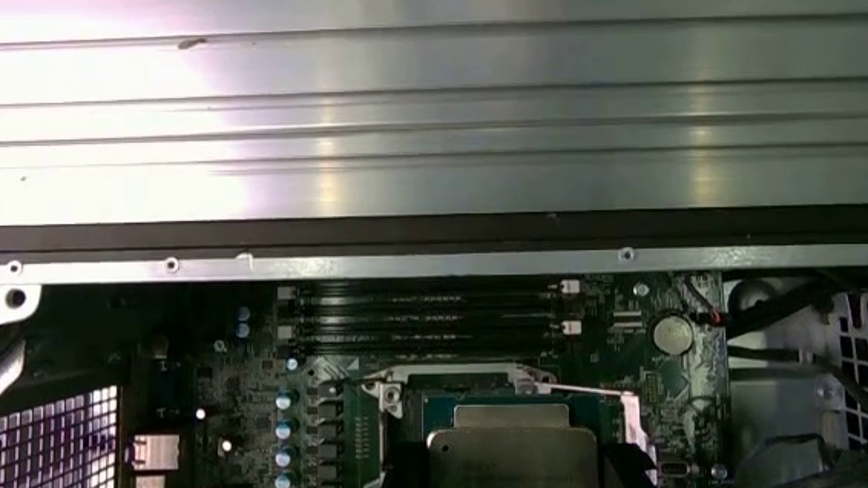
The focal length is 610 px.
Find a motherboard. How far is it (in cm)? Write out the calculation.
Location: (319, 376)
Edge pixels: (195, 409), (728, 382)
Apparent span = √((728 − 195)² + (409 − 382)²) = 534 px
True span ≈ 28.2 cm
Depth = focal length × true span / apparent span = 610 × 28.2 / 534 = 32.2 cm
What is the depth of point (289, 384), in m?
0.325
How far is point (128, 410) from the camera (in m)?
0.298
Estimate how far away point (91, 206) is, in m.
0.372
